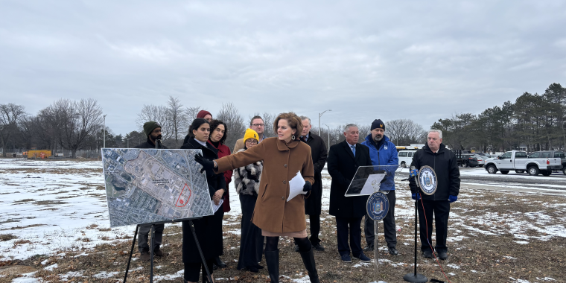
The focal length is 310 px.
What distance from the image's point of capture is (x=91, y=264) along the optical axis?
160 inches

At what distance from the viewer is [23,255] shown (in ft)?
14.3

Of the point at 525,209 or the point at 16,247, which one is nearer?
the point at 16,247

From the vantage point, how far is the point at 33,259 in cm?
426

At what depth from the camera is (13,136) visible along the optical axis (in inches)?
2844

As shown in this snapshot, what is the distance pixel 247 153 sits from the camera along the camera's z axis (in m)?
3.04

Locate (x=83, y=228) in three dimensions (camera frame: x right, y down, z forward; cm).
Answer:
(-396, 172, 612)

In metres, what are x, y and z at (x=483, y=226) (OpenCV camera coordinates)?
(4.22, 1.79, 6.49)

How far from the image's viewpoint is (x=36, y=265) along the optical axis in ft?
13.3

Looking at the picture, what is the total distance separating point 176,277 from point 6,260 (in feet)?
8.34

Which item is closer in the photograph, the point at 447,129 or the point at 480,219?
the point at 480,219

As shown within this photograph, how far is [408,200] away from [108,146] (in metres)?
78.7

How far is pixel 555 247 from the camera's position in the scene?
4.98 m

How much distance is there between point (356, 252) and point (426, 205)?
131 cm

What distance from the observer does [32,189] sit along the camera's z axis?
40.7 ft

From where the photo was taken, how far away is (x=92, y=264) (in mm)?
4062

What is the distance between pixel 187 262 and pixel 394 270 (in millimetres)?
2619

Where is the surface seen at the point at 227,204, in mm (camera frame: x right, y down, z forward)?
(-736, 835, 4098)

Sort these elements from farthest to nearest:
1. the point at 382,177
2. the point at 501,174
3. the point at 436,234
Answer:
the point at 501,174 → the point at 436,234 → the point at 382,177

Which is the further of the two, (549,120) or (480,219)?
(549,120)

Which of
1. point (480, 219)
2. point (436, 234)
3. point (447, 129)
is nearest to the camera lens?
point (436, 234)

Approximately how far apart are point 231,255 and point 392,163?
9.49 ft

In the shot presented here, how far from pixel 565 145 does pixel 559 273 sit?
55642mm
